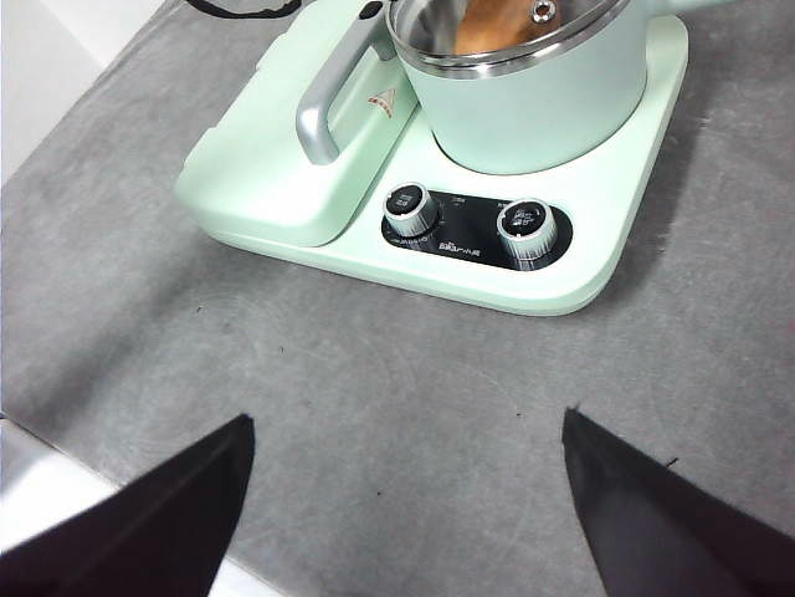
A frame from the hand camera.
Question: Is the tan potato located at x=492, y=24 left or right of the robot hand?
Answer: I'd say right.

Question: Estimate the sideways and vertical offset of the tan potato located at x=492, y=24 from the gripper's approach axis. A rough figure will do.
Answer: It's 5 centimetres right and 10 centimetres up.

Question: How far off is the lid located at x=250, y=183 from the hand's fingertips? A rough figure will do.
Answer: 35 centimetres, roughly.

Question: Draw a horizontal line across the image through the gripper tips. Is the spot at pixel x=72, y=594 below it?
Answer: Yes.

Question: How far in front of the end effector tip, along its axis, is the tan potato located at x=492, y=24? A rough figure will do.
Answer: Still 27 centimetres.

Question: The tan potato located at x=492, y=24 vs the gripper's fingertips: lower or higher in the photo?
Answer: The tan potato located at x=492, y=24 is higher in the photo.

